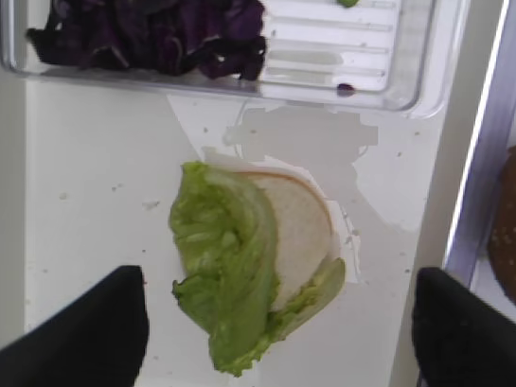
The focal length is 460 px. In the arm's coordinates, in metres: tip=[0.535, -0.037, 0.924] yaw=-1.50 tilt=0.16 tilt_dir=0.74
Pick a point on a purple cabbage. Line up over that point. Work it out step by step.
Purple cabbage: pixel (168, 18)
Spot straight below the gripper: (303, 168)
Offset right in the image ≈ -0.069 m
Offset up in the image ≈ 0.078 m
Image right, in the arm's axes = (cos(yaw), sin(yaw)) = (cos(-1.50), sin(-1.50)) = (0.071, -0.997)
Image up, in the arm's axes = (-sin(yaw), cos(yaw)) = (0.997, 0.071)
Move = offset right × image right + offset up × image up = -0.069 × (0.071, -0.997) + 0.078 × (0.997, 0.071) = (0.073, 0.074) m
Goal = tip + move = (0.535, -0.037) + (0.073, 0.074) = (0.608, 0.037) m
Distance to move = √(0.073² + 0.074²) = 0.104 m
Lined up already (within 0.02 m)? 0.104 ≥ 0.02, so no
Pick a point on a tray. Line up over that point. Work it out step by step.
Tray: pixel (380, 46)
Spot straight below the gripper: (303, 168)
Offset right in the image ≈ 0.039 m
Offset up in the image ≈ 0.066 m
Image right, in the arm's axes = (cos(yaw), sin(yaw)) = (cos(-1.50), sin(-1.50)) = (0.071, -0.997)
Image up, in the arm's axes = (-sin(yaw), cos(yaw)) = (0.997, 0.071)
Move = offset right × image right + offset up × image up = 0.039 × (0.071, -0.997) + 0.066 × (0.997, 0.071) = (0.069, -0.034) m
Goal = tip + move = (0.535, -0.037) + (0.069, -0.034) = (0.604, -0.071) m
Distance to move = √(0.069² + (-0.034)²) = 0.077 m
Lined up already (within 0.02 m)? 0.077 ≥ 0.02, so no
